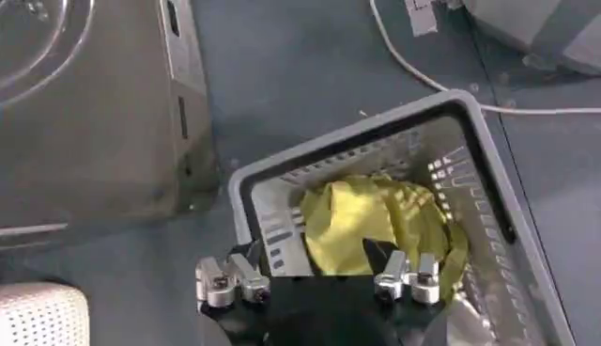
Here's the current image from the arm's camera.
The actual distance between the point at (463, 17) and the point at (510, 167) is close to 245 mm.
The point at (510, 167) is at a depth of 454 mm.
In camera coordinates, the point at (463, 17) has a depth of 483 mm.
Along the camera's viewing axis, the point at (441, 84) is 484 mm out.
